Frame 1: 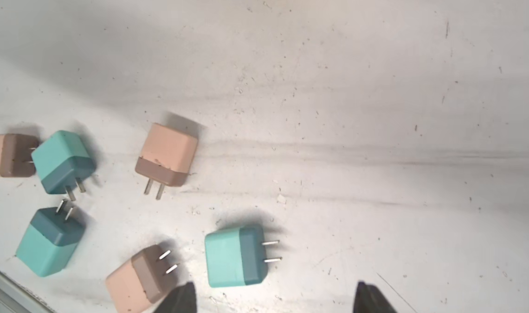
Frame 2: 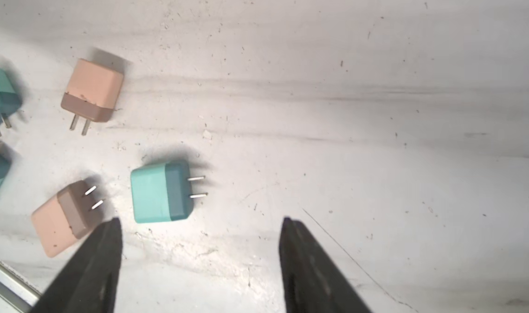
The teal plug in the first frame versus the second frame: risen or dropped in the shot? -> dropped
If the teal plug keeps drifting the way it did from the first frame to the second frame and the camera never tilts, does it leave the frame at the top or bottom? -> top
